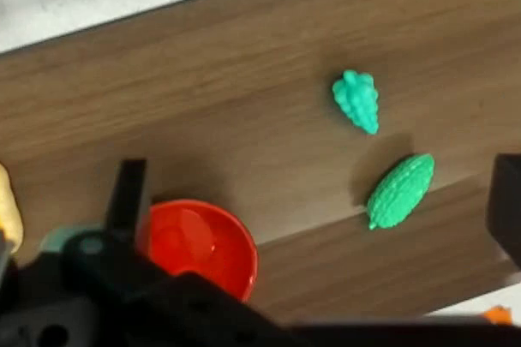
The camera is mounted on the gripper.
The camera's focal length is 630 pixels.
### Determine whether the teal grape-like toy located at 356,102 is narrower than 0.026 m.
nope

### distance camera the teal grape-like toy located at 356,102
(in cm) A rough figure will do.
The depth is 61 cm.

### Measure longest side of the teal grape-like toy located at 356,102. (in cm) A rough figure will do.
Looks like 6 cm.

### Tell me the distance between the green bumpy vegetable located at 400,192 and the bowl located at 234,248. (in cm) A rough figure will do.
They're about 19 cm apart.

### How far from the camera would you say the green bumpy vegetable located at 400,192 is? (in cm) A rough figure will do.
68 cm.

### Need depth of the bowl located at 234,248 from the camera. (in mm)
Close to 658 mm.

